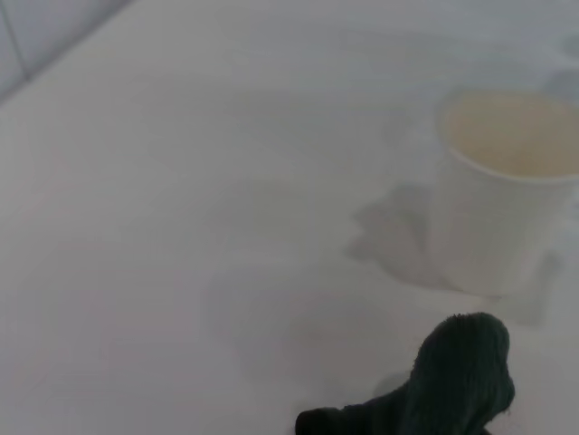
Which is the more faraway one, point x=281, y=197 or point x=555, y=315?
point x=281, y=197
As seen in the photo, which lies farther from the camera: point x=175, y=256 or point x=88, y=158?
point x=88, y=158
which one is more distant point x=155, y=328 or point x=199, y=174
point x=199, y=174
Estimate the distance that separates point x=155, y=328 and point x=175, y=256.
5cm
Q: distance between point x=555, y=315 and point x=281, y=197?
16cm
